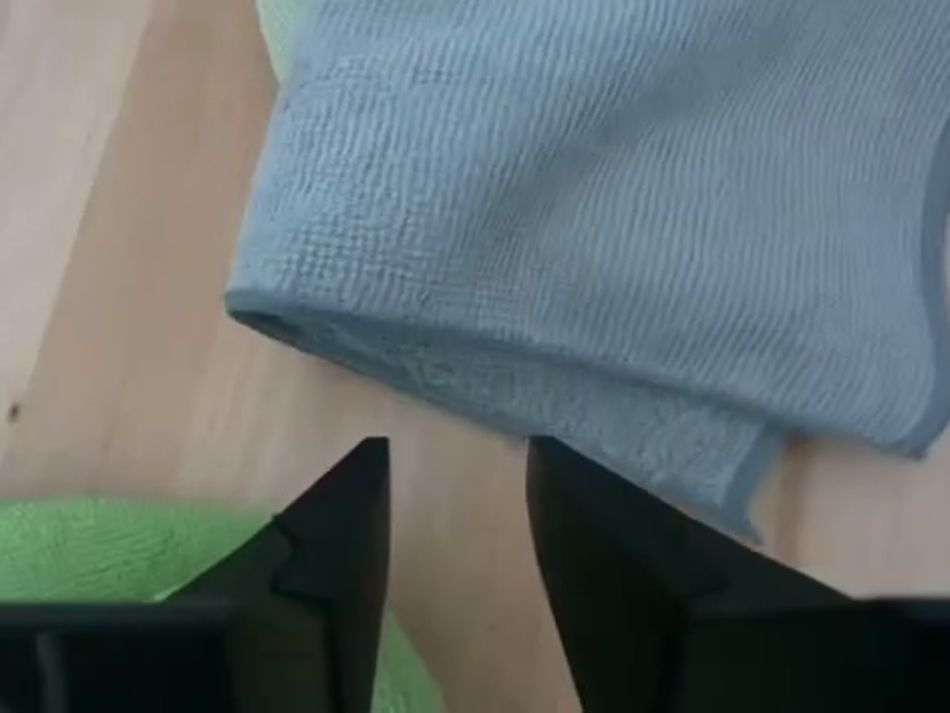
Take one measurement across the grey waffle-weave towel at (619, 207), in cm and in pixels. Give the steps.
Physical size ≈ 15.1 cm
Edges: (268, 141), (942, 269)
Apparent size = √((942 − 268)² + (269 − 141)²) = 686 px
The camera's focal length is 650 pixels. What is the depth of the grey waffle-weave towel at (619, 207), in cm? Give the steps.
Depth = focal length × physical size ÷ apparent size = 650 × 15.1 ÷ 686 = 14.3 cm
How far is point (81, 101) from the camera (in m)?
0.190
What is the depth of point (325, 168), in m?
0.128
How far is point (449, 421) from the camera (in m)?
0.157
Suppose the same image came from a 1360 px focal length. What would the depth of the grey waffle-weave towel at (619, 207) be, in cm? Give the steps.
Depth = focal length × physical size ÷ apparent size = 1360 × 15.1 ÷ 686 = 29.9 cm
